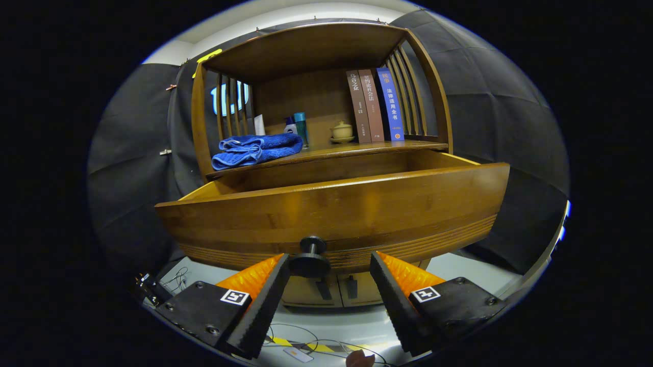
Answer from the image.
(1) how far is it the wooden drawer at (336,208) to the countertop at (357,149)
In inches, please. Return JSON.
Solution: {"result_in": 7.0}
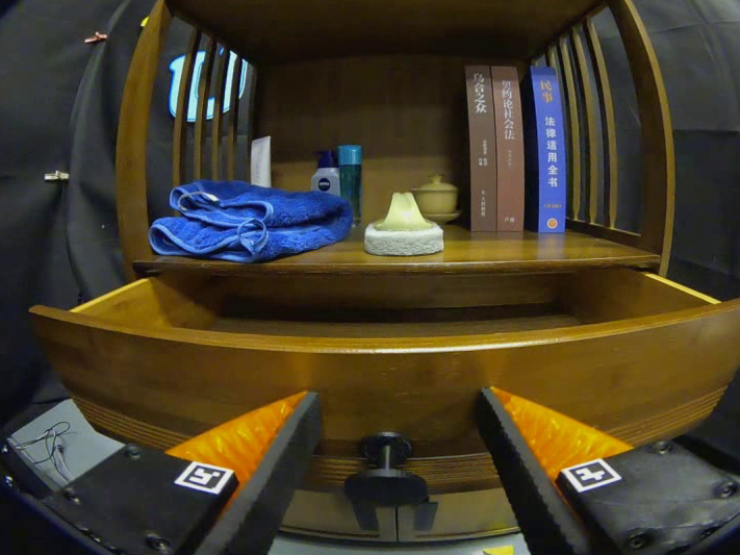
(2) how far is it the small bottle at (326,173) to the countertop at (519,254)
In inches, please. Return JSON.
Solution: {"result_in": 14.1}
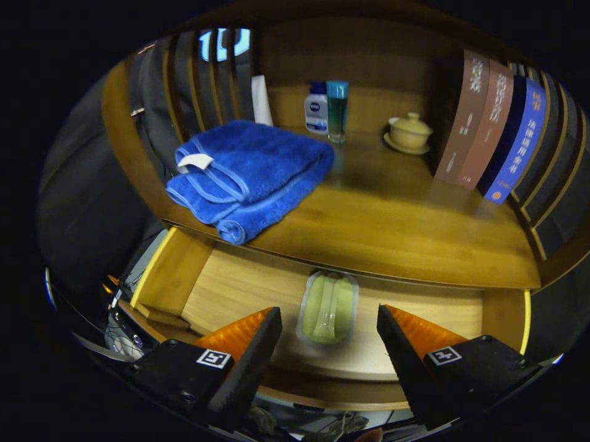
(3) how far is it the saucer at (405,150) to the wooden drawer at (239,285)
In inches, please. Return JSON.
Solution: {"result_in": 14.4}
